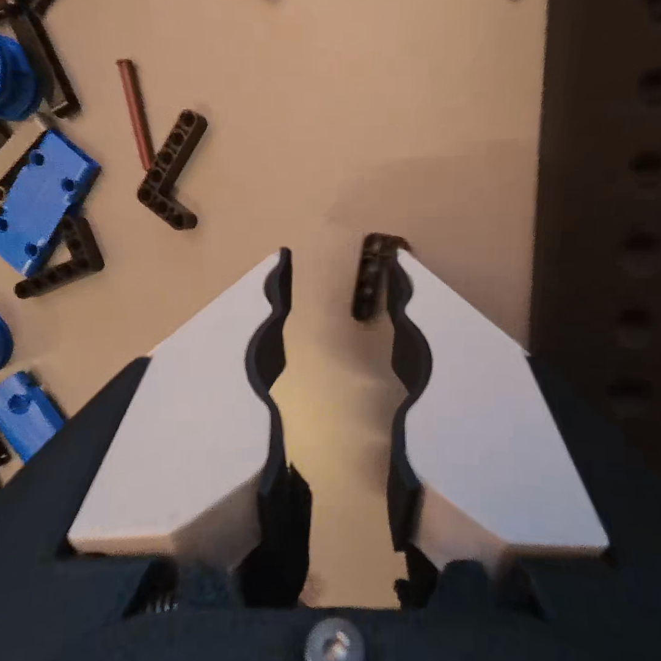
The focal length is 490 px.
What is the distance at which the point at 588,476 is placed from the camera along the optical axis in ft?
0.234

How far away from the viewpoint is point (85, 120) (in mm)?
188

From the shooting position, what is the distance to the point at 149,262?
0.196 meters

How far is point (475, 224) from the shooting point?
165 mm

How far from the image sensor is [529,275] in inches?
6.46

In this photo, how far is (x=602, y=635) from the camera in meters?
0.055

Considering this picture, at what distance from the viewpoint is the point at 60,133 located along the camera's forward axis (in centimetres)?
18.9

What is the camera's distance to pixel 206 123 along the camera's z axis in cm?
17.5

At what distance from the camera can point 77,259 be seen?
0.634 feet
